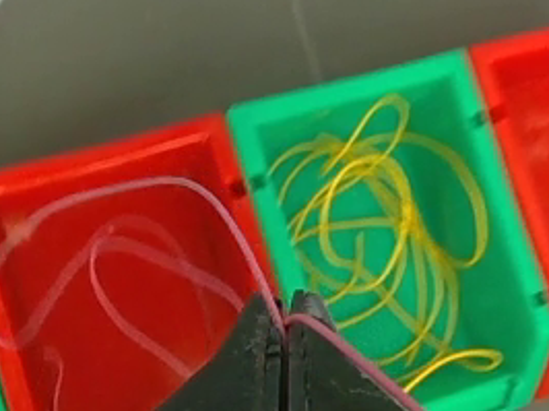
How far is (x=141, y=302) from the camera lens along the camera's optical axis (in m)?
0.409

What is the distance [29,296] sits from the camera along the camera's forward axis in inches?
15.59

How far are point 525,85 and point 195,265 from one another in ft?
0.726

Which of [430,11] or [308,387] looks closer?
[308,387]

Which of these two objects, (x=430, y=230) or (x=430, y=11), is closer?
(x=430, y=230)

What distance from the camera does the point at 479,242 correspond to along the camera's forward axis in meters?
0.395

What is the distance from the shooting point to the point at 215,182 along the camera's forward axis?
1.190 feet

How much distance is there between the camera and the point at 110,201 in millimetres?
398

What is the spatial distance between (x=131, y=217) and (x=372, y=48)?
0.170m

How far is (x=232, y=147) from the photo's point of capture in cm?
35.4

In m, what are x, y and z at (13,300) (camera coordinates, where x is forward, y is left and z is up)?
(0.372, 0.120, -0.044)

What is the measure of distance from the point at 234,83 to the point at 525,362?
21.0 centimetres

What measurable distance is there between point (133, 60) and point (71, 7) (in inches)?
1.71

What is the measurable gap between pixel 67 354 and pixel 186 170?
11.0 centimetres

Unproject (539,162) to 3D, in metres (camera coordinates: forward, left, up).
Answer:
(0.472, -0.156, 0.025)

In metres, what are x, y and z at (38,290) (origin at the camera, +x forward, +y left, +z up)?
(0.398, 0.117, -0.042)

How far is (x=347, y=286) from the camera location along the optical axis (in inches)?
16.93

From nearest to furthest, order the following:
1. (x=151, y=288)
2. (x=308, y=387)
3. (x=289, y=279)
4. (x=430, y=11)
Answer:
1. (x=308, y=387)
2. (x=289, y=279)
3. (x=151, y=288)
4. (x=430, y=11)

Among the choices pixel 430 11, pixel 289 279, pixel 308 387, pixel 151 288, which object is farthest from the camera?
pixel 430 11

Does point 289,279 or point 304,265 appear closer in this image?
point 289,279

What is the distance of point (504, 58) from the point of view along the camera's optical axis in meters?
0.391

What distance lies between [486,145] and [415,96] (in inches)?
1.69

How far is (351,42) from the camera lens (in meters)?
0.461
